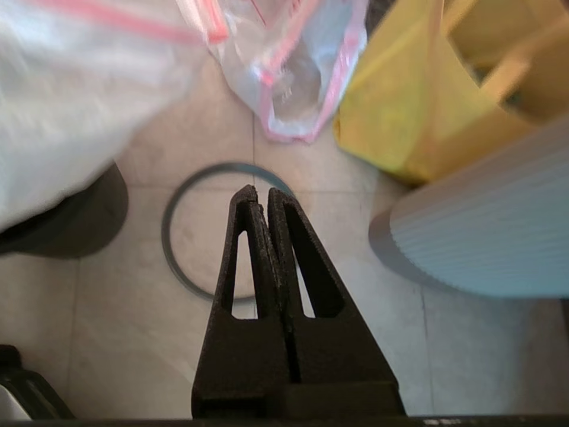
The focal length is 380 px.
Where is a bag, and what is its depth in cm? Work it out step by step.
Location: (291, 82)
Edge pixels: (223, 70), (352, 70)
Span in the image = 352 - 223 = 129 px
Actual span: about 22.4 cm
Distance from the camera = focal length * actual span / span in the image = 380 * 22.4 / 129 = 66.0 cm
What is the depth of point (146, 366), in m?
0.630
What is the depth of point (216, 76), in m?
0.734
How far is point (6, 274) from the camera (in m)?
0.633
